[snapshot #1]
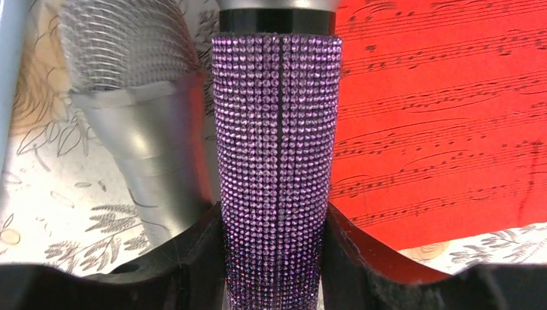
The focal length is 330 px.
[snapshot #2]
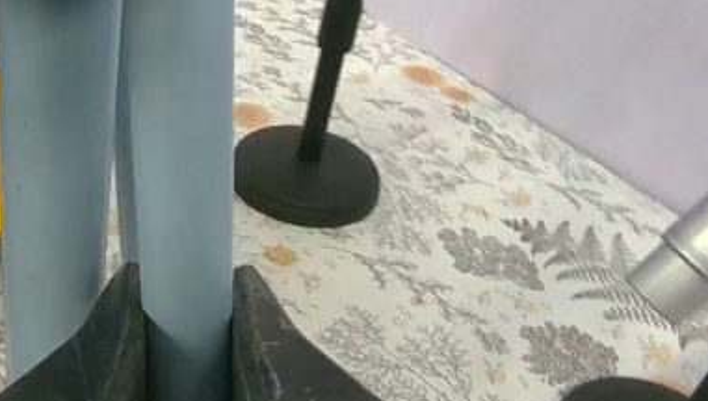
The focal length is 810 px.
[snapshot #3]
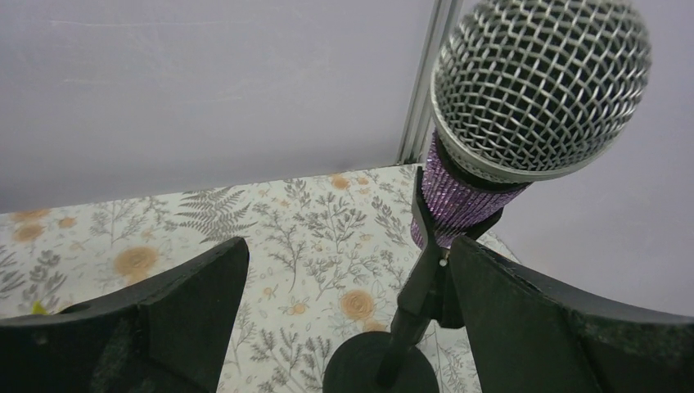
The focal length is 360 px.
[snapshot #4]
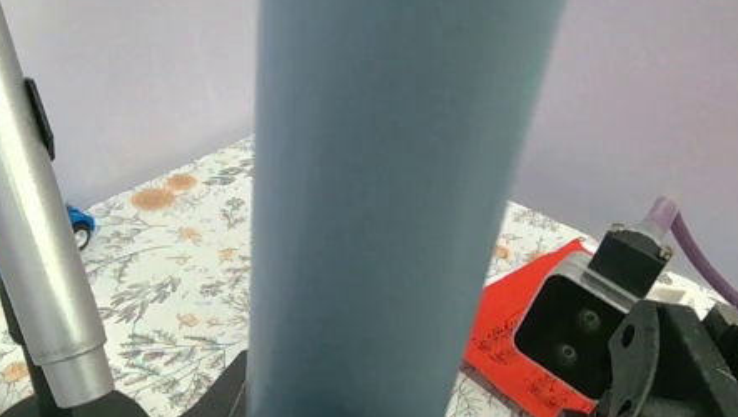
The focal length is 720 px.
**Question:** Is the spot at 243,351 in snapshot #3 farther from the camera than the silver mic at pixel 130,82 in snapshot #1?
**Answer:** Yes

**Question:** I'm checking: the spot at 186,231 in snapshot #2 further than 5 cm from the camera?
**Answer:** Yes

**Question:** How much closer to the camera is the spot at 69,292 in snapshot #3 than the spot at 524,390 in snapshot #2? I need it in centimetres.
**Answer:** 10.2 cm

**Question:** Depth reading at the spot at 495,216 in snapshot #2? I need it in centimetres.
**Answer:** 61.2 cm

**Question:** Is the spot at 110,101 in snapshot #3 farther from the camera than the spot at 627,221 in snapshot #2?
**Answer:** No

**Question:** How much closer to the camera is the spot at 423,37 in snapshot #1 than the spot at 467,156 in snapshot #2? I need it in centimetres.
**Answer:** 51.4 cm

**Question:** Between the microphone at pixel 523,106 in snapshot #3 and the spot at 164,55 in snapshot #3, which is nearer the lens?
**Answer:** The microphone at pixel 523,106 in snapshot #3

